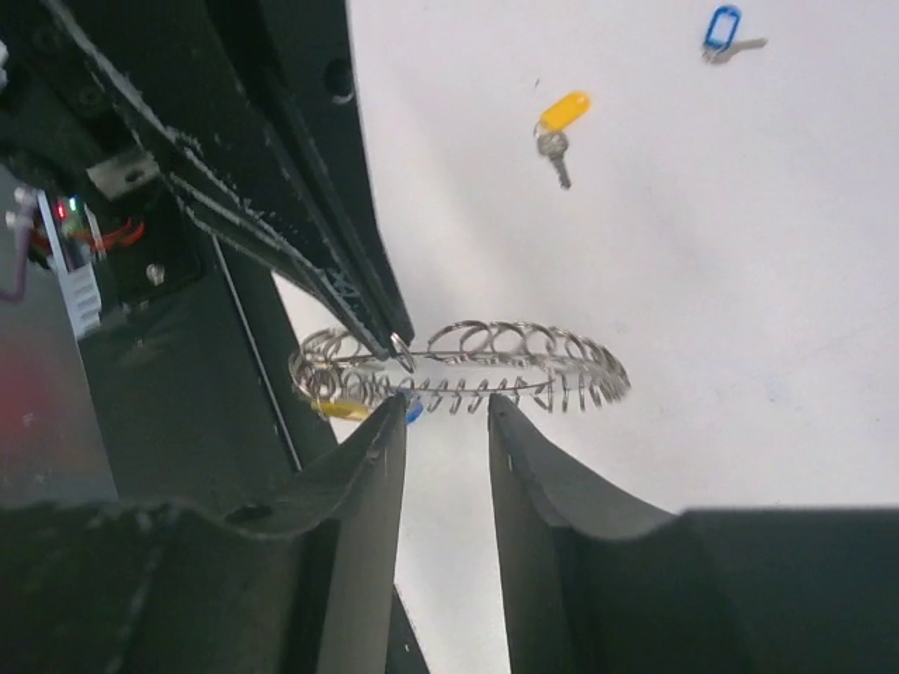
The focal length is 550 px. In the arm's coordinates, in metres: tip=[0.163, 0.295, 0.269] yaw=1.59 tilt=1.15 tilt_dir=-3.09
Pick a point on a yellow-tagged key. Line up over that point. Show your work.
Yellow-tagged key: at (572, 106)
Where the gripper would land: (472, 461)
Gap right in the picture ≈ 0.087 m
Gap up in the picture ≈ 0.292 m
Picture right, in the arm's axes = (cos(yaw), sin(yaw)) = (cos(1.59), sin(1.59)) = (-0.019, 1.000)
Picture up, in the arm's axes = (-sin(yaw), cos(yaw)) = (-1.000, -0.019)
Move = gap right × picture right + gap up × picture up = 0.087 × (-0.019, 1.000) + 0.292 × (-1.000, -0.019) = (-0.294, 0.081) m
Target = tip + move = (0.163, 0.295) + (-0.294, 0.081) = (-0.131, 0.376) m
Length of the move = √((-0.294)² + 0.081²) = 0.305 m
Already lined up (within 0.02 m)? 0.305 ≥ 0.02, so no
